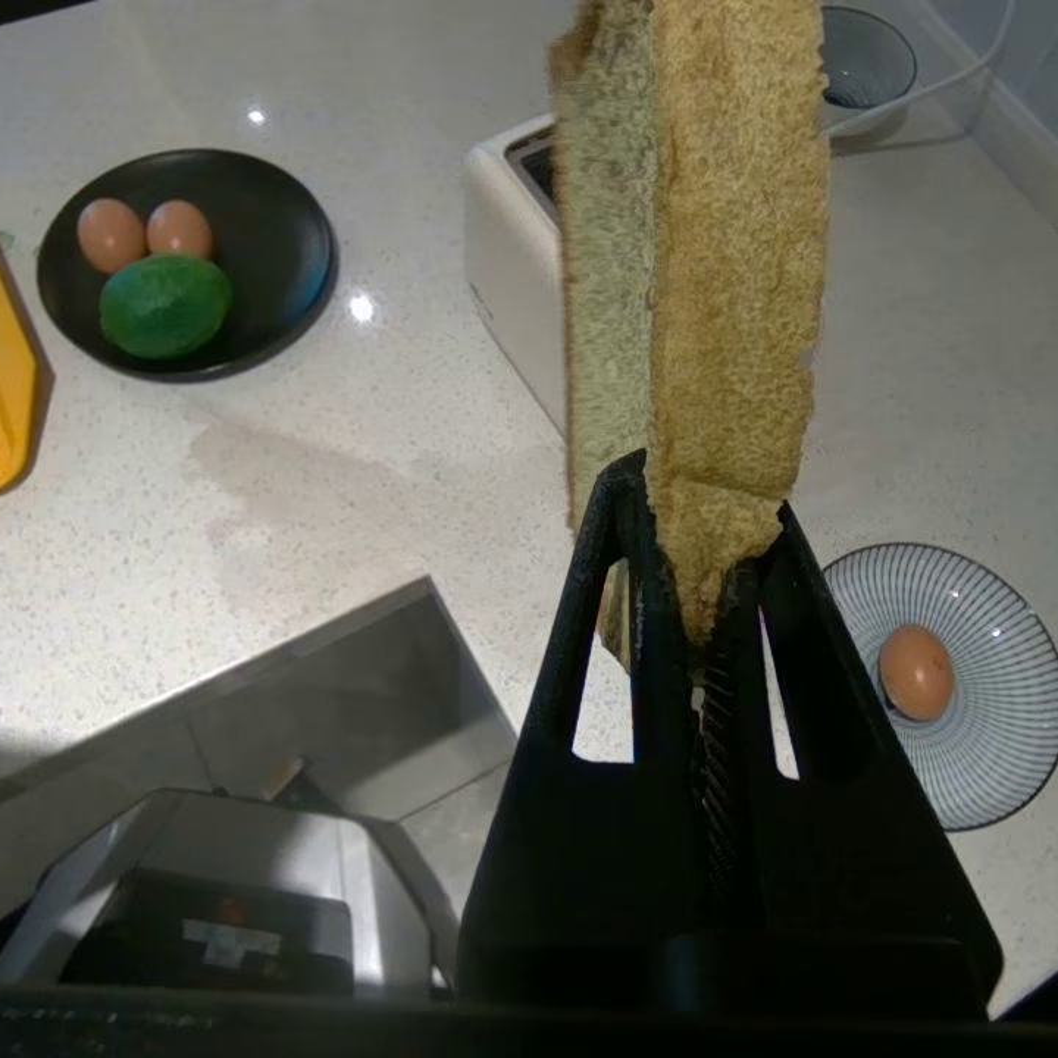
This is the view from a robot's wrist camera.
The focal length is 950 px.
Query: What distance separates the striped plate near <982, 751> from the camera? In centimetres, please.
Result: about 58.9 centimetres
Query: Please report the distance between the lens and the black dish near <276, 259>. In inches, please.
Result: about 27.3 inches
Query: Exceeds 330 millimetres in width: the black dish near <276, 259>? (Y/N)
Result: N
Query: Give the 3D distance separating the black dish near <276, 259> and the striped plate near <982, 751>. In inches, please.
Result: about 23.3 inches
